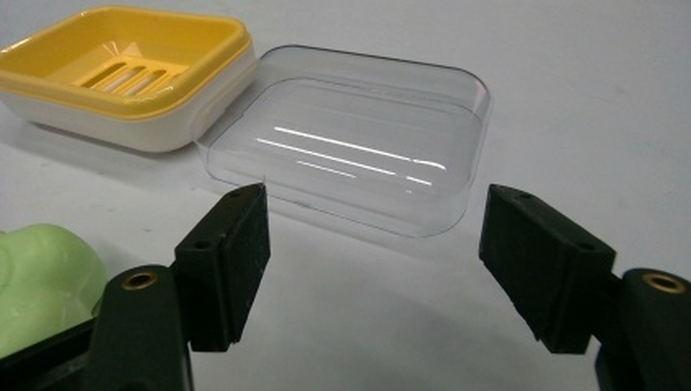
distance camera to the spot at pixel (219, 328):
7 cm.
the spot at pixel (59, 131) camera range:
20 cm.
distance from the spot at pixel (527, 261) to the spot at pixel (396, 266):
6 cm.
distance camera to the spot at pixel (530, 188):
16 cm.
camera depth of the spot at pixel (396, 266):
13 cm.
